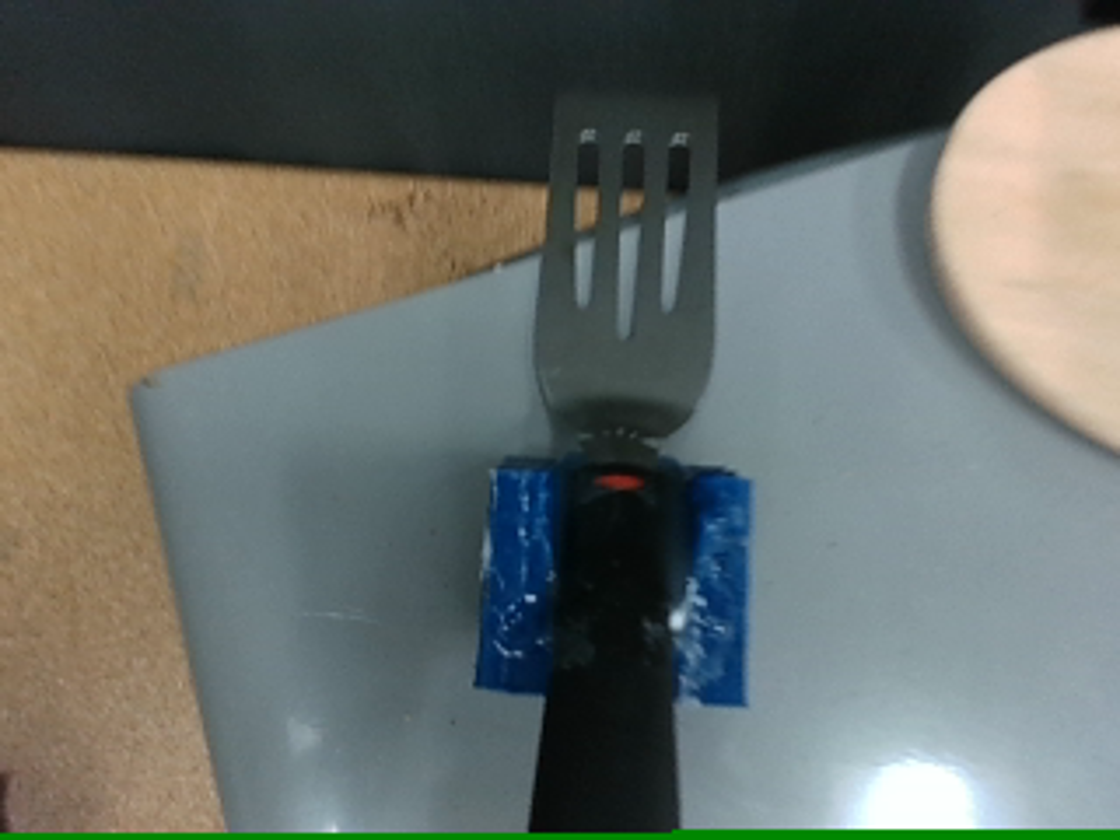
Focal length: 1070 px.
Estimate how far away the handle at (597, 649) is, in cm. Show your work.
Actual size ≈ 2.0 cm
Opposite edges: (555, 648), (671, 651)
Size in pixels = √((671 − 555)² + (651 − 648)²) = 116 px
Depth = focal length × actual size ÷ size in pixels = 1070 × 2.0 ÷ 116 = 18.4 cm
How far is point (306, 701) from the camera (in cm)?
23.1
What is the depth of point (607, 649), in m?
0.182
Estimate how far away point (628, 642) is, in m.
0.183
